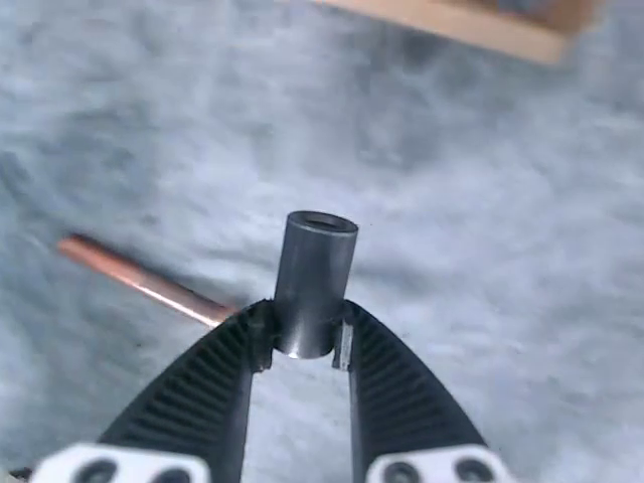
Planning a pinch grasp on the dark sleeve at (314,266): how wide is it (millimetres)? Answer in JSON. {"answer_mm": 17}
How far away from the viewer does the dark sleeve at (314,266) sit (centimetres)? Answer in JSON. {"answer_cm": 10.9}
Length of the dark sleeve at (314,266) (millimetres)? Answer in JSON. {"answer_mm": 38}
